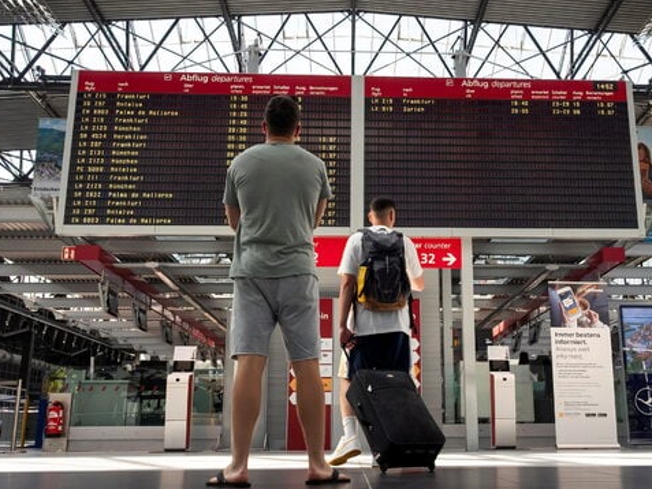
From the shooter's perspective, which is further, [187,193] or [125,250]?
[125,250]

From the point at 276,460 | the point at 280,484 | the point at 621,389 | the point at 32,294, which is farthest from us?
the point at 32,294

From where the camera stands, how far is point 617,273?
19.6 meters

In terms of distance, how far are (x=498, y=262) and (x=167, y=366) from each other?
7.14 meters

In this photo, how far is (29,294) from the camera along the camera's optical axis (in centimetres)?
2142

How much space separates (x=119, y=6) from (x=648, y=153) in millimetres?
10965

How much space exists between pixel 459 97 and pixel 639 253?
8512 mm

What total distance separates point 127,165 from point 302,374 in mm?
7506

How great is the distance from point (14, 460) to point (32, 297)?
16.7m

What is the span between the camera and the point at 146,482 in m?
3.55

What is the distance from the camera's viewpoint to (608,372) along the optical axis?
982 centimetres

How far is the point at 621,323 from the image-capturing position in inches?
478

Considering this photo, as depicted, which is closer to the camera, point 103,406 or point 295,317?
point 295,317

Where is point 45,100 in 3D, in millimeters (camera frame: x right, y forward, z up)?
(-6336, 17296, 3282)

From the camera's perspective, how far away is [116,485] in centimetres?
344

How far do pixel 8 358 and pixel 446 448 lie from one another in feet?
89.8

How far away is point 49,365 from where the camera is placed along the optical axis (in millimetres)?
41259

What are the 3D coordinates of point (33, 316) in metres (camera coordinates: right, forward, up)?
(-13.29, 34.83, -3.28)

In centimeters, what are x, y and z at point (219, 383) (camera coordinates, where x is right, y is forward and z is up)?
(-187, 1322, -246)

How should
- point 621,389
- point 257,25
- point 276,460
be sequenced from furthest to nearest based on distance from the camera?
point 257,25, point 621,389, point 276,460

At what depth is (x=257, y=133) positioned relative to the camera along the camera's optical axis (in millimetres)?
10308

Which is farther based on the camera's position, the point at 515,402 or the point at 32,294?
the point at 32,294

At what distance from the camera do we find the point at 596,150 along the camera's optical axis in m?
10.1
